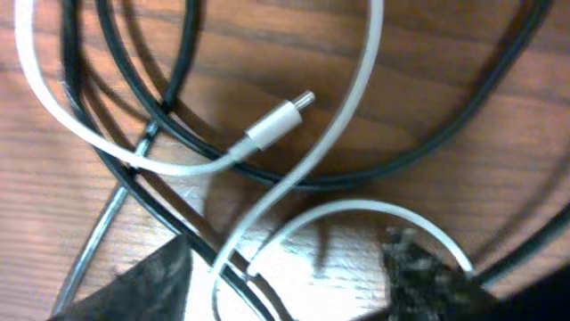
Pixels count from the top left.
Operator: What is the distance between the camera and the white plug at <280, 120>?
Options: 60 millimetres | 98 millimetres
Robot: 98 millimetres
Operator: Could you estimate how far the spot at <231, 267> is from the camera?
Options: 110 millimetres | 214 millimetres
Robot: 110 millimetres
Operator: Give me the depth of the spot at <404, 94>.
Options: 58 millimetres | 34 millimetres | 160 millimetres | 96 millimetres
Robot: 96 millimetres
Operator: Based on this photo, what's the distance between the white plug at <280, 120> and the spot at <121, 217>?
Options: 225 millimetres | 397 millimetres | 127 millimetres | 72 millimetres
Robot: 72 millimetres
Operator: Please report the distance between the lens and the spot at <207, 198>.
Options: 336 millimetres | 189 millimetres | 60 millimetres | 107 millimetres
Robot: 107 millimetres
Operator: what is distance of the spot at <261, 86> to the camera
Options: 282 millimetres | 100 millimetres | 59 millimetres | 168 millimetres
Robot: 100 millimetres
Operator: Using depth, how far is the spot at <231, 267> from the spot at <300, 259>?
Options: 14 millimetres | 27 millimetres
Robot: 27 millimetres
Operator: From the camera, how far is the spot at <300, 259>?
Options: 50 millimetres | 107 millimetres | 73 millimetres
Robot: 107 millimetres
